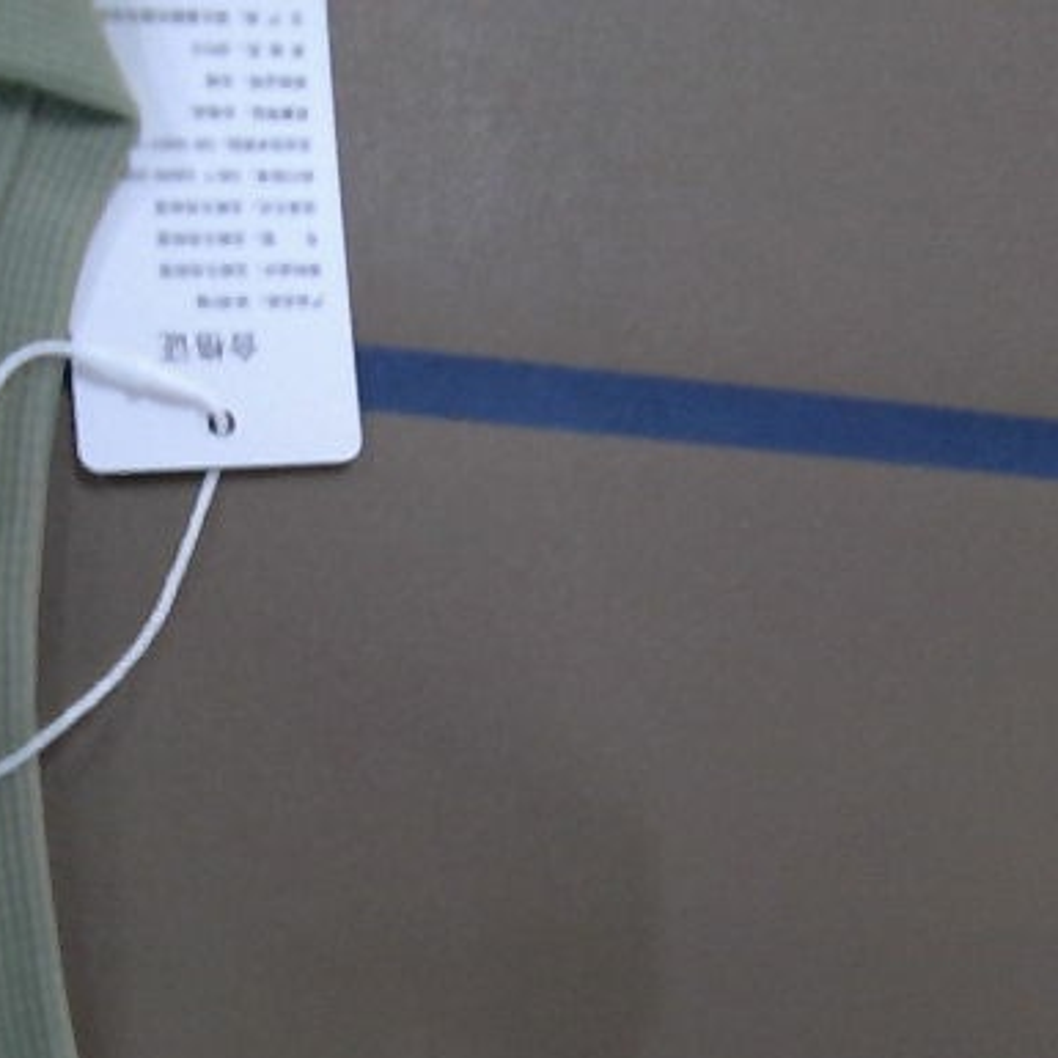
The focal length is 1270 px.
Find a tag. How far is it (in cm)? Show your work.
Position in the image: (215, 267)
Edge pixels: (93, 240), (342, 227)
Apparent size = sqrt((342 - 93)^2 + (240 - 227)^2) = 249 px
True size ≈ 3.6 cm
Depth = focal length * true size / apparent size = 1270 * 3.6 / 249 = 18.4 cm
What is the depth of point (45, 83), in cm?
17.1
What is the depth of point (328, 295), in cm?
18.5
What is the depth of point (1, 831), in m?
0.171
